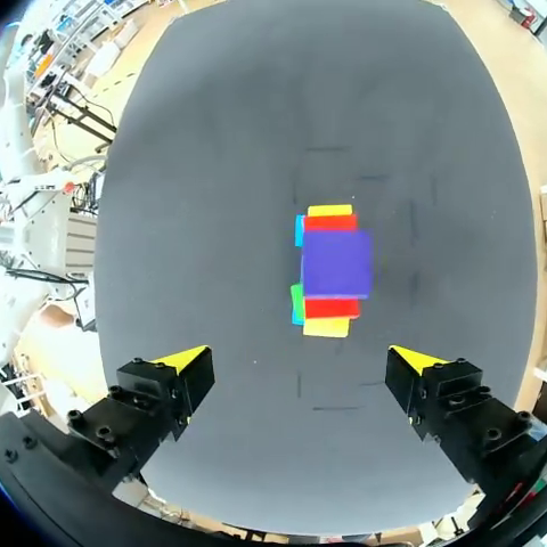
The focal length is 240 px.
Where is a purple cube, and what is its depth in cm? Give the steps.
Position in the image: (337, 256)
Edges: (302, 264), (370, 264)
Size in pixels = 370 − 302 = 68 px
Actual size ≈ 3.8 cm
Depth = focal length × actual size ÷ size in pixels = 240 × 3.8 ÷ 68 = 13.4 cm
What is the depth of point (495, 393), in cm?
22.6
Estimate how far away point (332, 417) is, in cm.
24.6
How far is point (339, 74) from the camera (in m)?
0.251
